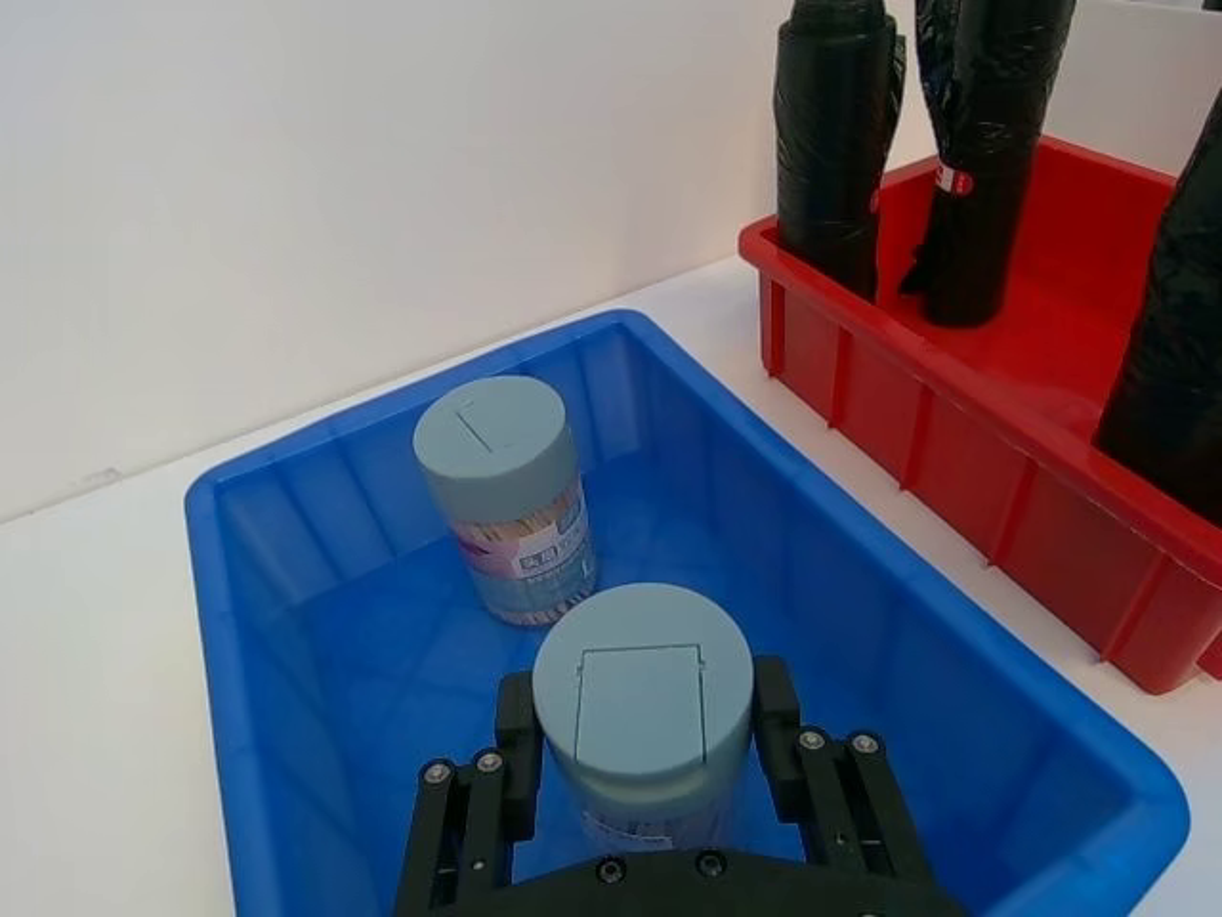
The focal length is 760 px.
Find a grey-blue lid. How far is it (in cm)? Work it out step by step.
Location: (493, 447)
Edges: (423, 468), (569, 431)
Span in pixels = √((569 - 423)² + (468 - 431)²) = 151 px
Actual span ≈ 4.5 cm
Depth = focal length × actual span / span in pixels = 760 × 4.5 / 151 = 22.6 cm
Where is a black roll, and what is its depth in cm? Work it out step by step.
Location: (837, 94)
Edges: (777, 141), (886, 151)
Span in pixels = √((886 - 777)² + (151 - 141)²) = 109 px
Actual span ≈ 4.2 cm
Depth = focal length × actual span / span in pixels = 760 × 4.2 / 109 = 29.3 cm
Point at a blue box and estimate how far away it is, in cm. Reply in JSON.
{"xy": [358, 660], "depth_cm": 27.2}
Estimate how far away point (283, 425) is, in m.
0.40
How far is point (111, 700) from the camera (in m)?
0.28
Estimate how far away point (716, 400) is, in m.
0.25
